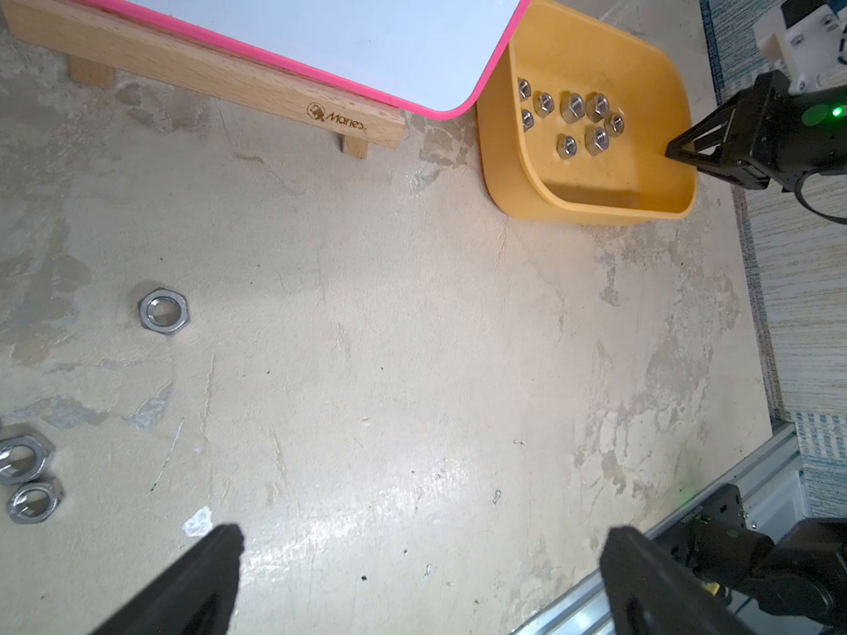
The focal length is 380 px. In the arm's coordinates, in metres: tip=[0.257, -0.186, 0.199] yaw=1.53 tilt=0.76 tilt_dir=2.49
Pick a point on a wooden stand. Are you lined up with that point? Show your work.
Wooden stand: at (207, 76)
Going straight down, the gripper lands at: (297, 443)
Gap right in the picture ≈ -0.064 m
Gap up in the picture ≈ 0.185 m
Picture right, in the arm's axes = (cos(yaw), sin(yaw)) = (cos(1.53), sin(1.53)) = (0.041, 0.999)
Picture up, in the arm's axes = (-sin(yaw), cos(yaw)) = (-0.999, 0.041)
Move = gap right * picture right + gap up * picture up = -0.064 * (0.041, 0.999) + 0.185 * (-0.999, 0.041) = (-0.187, -0.056) m
Goal = tip + move = (0.257, -0.186) + (-0.187, -0.056) = (0.070, -0.242) m
Distance to move = sqrt((-0.187)^2 + (-0.056)^2) = 0.195 m
Lined up (within 0.02 m)? 0.195 >= 0.02, so no
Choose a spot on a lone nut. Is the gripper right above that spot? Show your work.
Lone nut: at (164, 311)
Going straight down, the gripper lands at: (297, 443)
Gap right in the picture ≈ -0.079 m
Gap up in the picture ≈ 0.077 m
Picture right, in the arm's axes = (cos(yaw), sin(yaw)) = (cos(1.53), sin(1.53)) = (0.041, 0.999)
Picture up, in the arm's axes = (-sin(yaw), cos(yaw)) = (-0.999, 0.041)
Move = gap right * picture right + gap up * picture up = -0.079 * (0.041, 0.999) + 0.077 * (-0.999, 0.041) = (-0.080, -0.076) m
Goal = tip + move = (0.257, -0.186) + (-0.080, -0.076) = (0.177, -0.262) m
Distance to move = sqrt((-0.080)^2 + (-0.076)^2) = 0.110 m
Lined up (within 0.02 m)? 0.110 >= 0.02, so no
